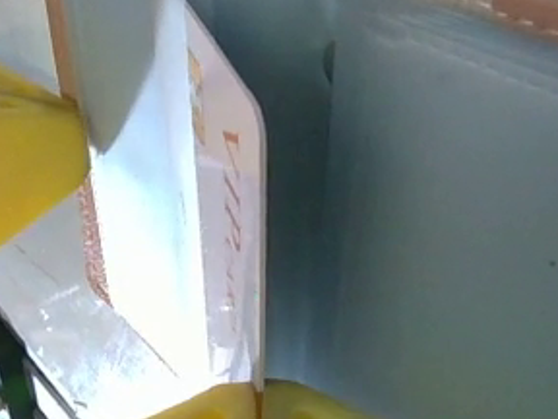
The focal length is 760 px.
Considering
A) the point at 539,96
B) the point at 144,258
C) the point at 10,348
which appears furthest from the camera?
the point at 10,348

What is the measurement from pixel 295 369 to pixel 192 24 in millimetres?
63

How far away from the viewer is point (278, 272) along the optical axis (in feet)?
0.403

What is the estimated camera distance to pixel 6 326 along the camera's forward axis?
0.311 metres

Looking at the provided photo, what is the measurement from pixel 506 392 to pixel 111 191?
91mm

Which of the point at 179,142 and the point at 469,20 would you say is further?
the point at 179,142

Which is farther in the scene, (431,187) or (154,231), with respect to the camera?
(154,231)

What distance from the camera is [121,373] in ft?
0.716

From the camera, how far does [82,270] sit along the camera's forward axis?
0.212 meters

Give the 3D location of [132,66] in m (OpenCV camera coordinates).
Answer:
(-0.026, -0.025, 0.132)

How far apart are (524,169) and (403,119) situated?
0.017 m

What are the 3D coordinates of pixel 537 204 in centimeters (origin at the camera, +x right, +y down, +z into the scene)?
(2.8, -0.1, 8.3)

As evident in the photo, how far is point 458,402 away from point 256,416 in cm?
3.7

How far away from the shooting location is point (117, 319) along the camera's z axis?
204mm

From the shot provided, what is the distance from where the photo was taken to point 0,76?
0.159 meters

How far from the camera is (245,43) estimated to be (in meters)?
0.108

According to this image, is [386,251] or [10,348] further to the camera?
[10,348]

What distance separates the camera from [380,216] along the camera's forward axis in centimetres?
10.4

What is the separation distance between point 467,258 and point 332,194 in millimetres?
23

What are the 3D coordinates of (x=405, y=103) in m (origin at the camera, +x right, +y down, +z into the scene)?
(0.015, -0.013, 0.092)

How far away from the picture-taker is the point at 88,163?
0.155 metres

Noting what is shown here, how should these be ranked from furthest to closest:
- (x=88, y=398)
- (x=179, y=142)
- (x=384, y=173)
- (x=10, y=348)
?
(x=10, y=348) → (x=88, y=398) → (x=179, y=142) → (x=384, y=173)
